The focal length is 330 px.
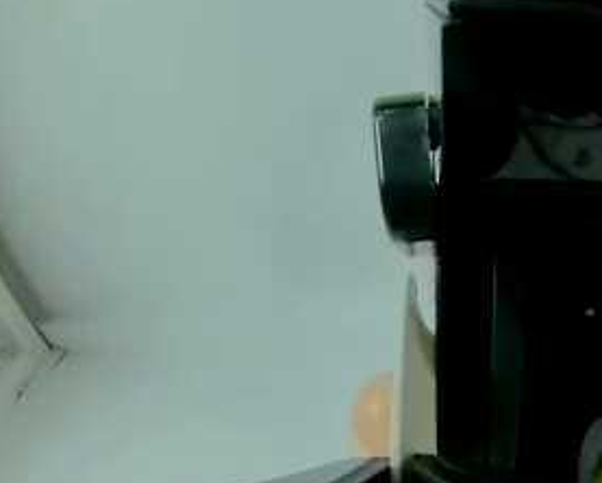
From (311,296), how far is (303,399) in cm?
29.2

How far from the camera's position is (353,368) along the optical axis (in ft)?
3.017

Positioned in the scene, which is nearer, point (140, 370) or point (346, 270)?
point (346, 270)

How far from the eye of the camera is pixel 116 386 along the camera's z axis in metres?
1.153

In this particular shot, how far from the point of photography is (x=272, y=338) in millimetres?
1034

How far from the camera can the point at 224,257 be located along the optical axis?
95.1cm

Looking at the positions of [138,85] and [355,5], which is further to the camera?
[138,85]

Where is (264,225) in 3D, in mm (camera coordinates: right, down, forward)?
(-94, -41, 870)

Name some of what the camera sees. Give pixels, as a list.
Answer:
- plate (411, 375)

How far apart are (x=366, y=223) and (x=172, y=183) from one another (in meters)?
0.512

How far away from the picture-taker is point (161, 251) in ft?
3.316

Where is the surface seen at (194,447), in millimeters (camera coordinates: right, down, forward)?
(-327, 546, 834)

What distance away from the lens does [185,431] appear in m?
0.888

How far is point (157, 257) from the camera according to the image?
3.377ft

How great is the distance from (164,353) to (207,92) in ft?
2.982

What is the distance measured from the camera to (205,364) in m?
1.119

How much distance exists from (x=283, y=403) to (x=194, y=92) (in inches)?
32.23

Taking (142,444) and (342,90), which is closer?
(342,90)
